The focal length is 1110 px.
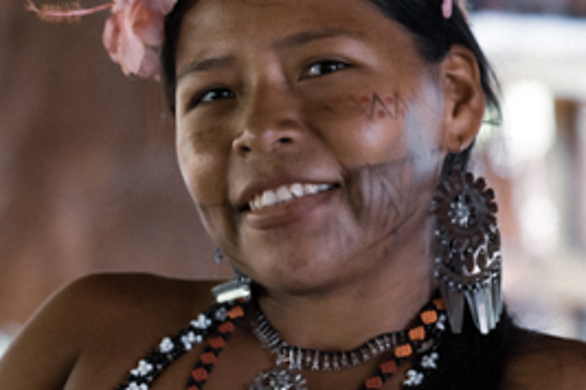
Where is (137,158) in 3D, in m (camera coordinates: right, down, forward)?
(-0.84, -0.19, 5.98)

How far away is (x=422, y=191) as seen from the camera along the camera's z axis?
1427 millimetres

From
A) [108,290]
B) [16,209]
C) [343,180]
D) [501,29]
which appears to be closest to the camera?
[343,180]

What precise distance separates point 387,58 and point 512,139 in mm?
7524

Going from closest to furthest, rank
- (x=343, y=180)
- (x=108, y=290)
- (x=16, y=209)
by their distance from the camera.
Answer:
(x=343, y=180) < (x=108, y=290) < (x=16, y=209)

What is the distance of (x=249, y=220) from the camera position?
1401mm

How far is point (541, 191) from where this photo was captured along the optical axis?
29.7 feet

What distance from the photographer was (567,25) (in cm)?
455

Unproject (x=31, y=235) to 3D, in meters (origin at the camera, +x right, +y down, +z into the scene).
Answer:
(-1.41, 0.22, 5.97)

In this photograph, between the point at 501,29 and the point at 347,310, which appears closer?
the point at 347,310

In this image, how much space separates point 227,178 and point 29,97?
4764 millimetres

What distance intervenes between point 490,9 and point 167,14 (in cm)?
308

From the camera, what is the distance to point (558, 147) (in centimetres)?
551

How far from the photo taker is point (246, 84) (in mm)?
1430

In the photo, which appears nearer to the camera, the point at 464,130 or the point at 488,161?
the point at 464,130

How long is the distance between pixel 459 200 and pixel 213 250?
46cm

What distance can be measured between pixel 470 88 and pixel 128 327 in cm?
59

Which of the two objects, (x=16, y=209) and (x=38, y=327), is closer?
(x=38, y=327)

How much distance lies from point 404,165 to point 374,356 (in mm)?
259

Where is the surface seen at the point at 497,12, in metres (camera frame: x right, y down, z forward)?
(0.82, -0.73, 4.50)

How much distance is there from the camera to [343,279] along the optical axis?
4.65 feet

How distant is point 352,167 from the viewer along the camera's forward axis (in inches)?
53.9

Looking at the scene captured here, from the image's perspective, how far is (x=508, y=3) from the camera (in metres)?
4.55
